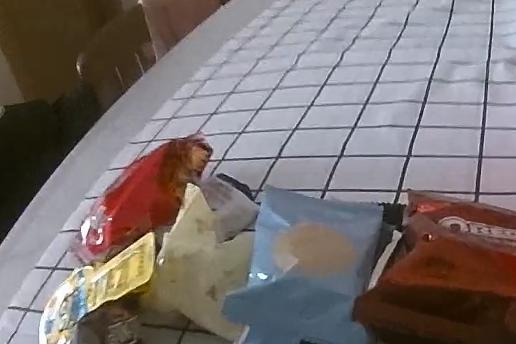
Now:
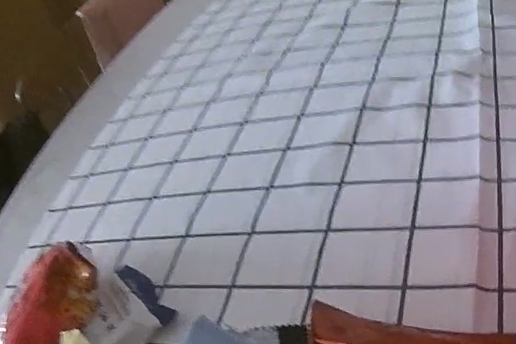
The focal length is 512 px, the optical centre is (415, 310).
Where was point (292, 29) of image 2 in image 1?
[359, 24]
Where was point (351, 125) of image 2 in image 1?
[421, 90]
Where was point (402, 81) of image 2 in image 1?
[462, 64]
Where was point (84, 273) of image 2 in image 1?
[199, 156]
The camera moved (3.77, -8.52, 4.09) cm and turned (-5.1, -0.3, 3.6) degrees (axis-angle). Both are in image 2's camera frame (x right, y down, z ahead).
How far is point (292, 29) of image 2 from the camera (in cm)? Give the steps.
Same point in image 1: (359, 24)
Lens distortion: too large to triangulate
Depth ≈ 43.6 cm
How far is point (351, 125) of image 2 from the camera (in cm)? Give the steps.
Same point in image 1: (421, 90)
Lens distortion: too large to triangulate
Depth ≈ 32.6 cm
